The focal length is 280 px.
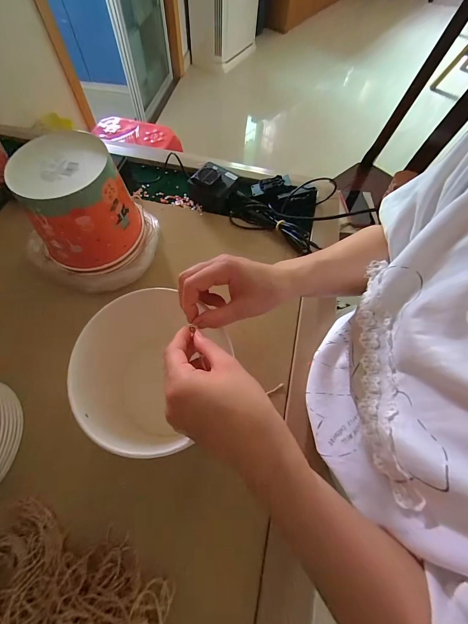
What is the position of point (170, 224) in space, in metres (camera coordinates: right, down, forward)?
(-0.124, -0.169, 0.506)

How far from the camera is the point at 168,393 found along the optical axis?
0.21m

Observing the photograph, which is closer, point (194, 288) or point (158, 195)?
point (194, 288)

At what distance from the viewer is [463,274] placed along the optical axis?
0.24m

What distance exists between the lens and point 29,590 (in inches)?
11.87

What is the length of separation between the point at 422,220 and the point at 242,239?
10.94 inches

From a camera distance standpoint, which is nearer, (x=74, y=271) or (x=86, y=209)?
(x=86, y=209)

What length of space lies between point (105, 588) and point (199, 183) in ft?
1.84

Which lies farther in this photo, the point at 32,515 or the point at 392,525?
the point at 32,515

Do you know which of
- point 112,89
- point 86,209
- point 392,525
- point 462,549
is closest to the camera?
point 462,549

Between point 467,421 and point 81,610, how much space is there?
14.57 inches

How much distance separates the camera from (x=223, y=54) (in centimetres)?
205.7

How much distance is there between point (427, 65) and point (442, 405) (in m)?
1.12

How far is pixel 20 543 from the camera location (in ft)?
1.06

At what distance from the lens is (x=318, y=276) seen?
0.33 meters

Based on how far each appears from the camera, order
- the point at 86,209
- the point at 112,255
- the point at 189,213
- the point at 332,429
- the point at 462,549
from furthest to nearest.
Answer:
the point at 189,213
the point at 112,255
the point at 332,429
the point at 86,209
the point at 462,549

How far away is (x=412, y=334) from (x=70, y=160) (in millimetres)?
432

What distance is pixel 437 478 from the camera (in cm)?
22.4

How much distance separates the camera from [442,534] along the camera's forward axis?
0.775 ft

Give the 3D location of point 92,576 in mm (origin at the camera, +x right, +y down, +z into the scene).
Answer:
(-147, 261, 310)

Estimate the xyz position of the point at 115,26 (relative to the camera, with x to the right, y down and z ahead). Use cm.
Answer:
(-77.3, -186.5, 154.6)

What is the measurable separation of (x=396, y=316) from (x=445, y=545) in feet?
0.56

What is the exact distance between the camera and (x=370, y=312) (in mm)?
325
